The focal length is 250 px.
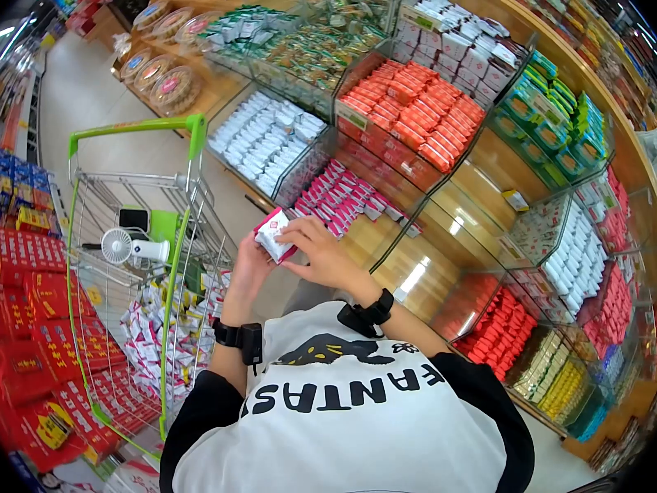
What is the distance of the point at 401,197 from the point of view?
71.2 cm

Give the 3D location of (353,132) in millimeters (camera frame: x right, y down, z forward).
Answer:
(59, -265, 547)

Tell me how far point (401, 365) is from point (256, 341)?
0.22 m

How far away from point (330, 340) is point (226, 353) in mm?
174

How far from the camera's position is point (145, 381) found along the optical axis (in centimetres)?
80.1

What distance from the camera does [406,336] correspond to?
0.37 meters

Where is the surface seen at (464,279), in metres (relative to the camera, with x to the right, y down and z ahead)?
(0.438, 0.110, 0.724)

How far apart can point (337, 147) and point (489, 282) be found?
1.885 feet

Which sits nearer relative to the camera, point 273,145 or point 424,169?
point 424,169

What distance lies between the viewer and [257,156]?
614 mm

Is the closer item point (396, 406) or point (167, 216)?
point (396, 406)

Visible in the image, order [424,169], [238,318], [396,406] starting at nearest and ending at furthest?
[396,406] < [238,318] < [424,169]

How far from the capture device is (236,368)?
14.24 inches

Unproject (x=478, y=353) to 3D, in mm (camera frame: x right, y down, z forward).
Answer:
(422, 306, 573)

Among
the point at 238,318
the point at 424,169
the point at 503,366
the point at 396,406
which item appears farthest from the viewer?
the point at 503,366

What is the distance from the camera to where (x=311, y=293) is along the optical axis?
2.171ft

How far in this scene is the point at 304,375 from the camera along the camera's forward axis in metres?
0.25

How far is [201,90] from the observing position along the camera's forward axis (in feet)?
2.74

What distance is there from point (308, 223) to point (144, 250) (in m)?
0.47

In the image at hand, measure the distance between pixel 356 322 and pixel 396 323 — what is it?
0.213 ft

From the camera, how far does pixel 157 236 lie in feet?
2.03

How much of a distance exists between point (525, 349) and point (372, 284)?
665 mm

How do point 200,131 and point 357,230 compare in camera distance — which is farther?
point 357,230
